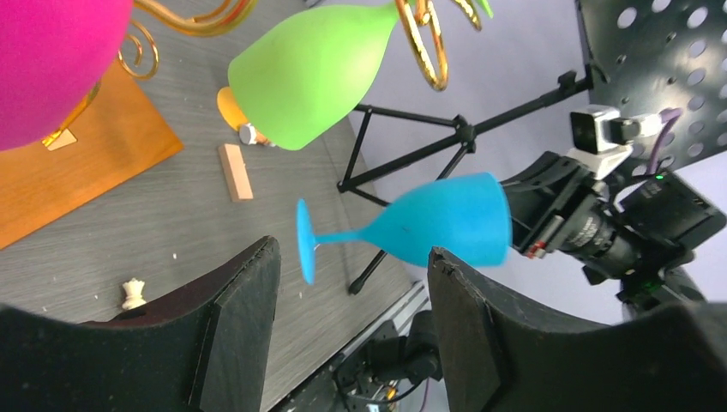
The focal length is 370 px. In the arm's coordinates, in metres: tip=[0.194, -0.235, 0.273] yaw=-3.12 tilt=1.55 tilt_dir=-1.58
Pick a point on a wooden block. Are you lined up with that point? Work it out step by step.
Wooden block: at (231, 154)
Going straight down, the gripper lands at: (62, 361)
Error right in the picture ≈ 0.072 m
Error up in the picture ≈ 0.268 m
Picture right, in the arm's axes = (cos(yaw), sin(yaw)) = (cos(-3.12), sin(-3.12)) = (-1.000, -0.022)
Picture up, in the arm's axes = (-sin(yaw), cos(yaw)) = (0.022, -1.000)
Move = error right × picture right + error up × picture up = 0.072 × (-1.000, -0.022) + 0.268 × (0.022, -1.000) = (-0.066, -0.270) m
Target = tip + move = (0.194, -0.235) + (-0.066, -0.270) = (0.128, -0.505) m
Distance to move = √((-0.066)² + (-0.270)²) = 0.278 m
Lined up (within 0.02 m)? 0.278 ≥ 0.02, so no
